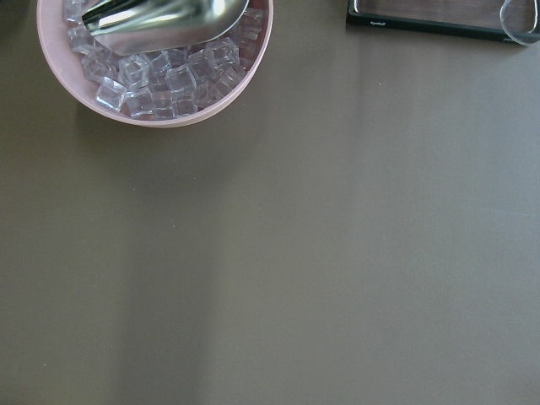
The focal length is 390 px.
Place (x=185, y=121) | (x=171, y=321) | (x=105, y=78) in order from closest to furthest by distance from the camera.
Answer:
(x=185, y=121)
(x=105, y=78)
(x=171, y=321)

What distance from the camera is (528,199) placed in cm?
41.5

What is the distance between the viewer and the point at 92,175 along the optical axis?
16.22 inches

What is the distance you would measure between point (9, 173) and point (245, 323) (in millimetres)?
294

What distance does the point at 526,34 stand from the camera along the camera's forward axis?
420mm

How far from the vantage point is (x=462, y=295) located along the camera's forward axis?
1.334 ft

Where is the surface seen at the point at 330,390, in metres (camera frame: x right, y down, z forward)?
(0.060, 0.193, 0.398)

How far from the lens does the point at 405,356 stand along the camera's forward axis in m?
0.40

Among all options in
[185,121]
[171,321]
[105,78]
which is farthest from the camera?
[171,321]

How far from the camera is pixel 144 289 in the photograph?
1.324ft

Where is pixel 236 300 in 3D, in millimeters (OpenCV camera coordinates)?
(-36, 103, 404)

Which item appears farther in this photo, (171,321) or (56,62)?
(171,321)

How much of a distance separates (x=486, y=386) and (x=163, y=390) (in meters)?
0.33

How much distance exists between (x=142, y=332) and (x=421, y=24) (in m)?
0.44

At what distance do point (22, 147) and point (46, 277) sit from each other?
14.0 cm

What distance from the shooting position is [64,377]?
1.299 ft

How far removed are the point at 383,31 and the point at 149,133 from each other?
277mm

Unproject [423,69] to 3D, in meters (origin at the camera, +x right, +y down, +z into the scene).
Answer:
(0.165, -0.143, 0.424)

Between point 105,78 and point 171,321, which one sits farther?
point 171,321

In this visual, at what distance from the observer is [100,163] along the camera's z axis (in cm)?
41.3

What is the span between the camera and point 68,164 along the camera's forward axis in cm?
41.2

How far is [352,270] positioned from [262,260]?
94 mm
